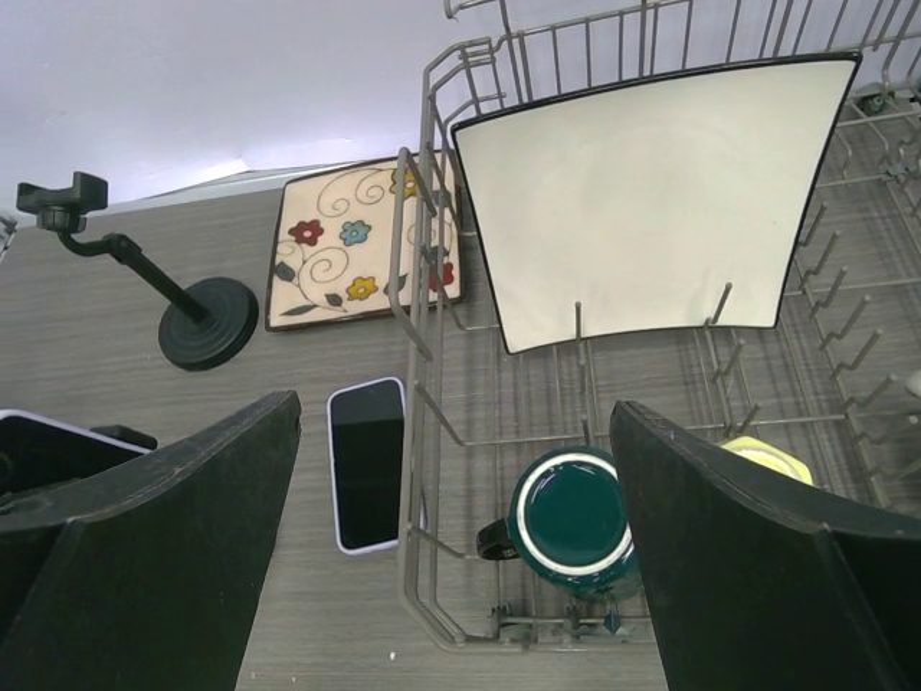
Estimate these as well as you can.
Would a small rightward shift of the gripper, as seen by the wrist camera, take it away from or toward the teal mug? toward
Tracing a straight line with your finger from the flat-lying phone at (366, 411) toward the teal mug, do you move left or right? right
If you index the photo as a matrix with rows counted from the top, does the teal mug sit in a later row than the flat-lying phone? yes
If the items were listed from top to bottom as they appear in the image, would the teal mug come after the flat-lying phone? yes
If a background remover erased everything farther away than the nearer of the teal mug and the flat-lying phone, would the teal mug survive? yes
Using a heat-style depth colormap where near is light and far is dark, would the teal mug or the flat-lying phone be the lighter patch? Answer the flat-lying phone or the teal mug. the teal mug
